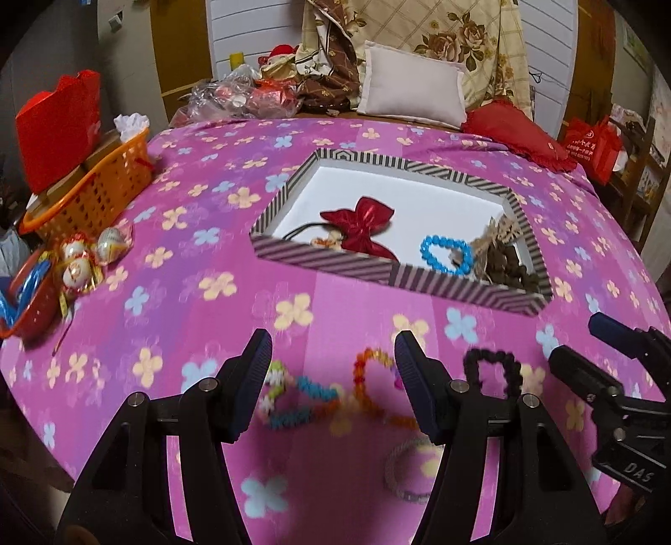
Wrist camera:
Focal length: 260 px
Which one is farther, camera-wise: point 252,221 or point 207,294?

point 252,221

between point 342,228 and point 224,412 which is further from camera

point 342,228

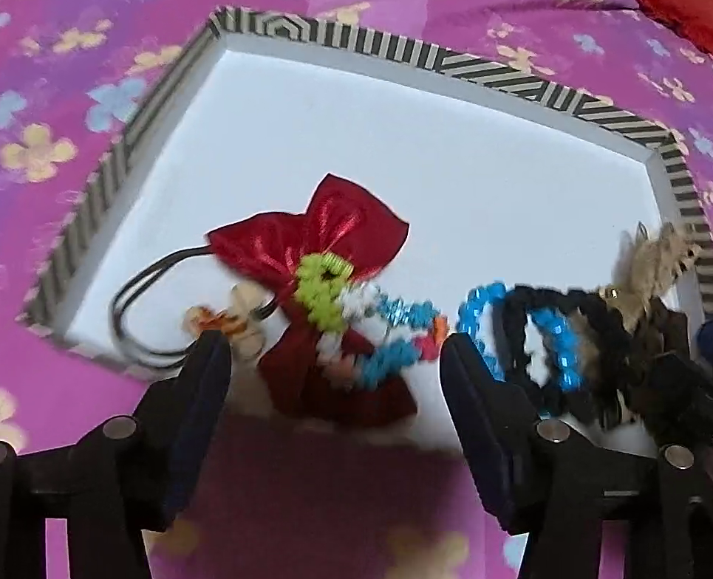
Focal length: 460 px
Which one is farther, camera-wise: point 445,72 or point 370,354?

point 445,72

between point 176,175 and point 422,117 which is further from camera

point 422,117

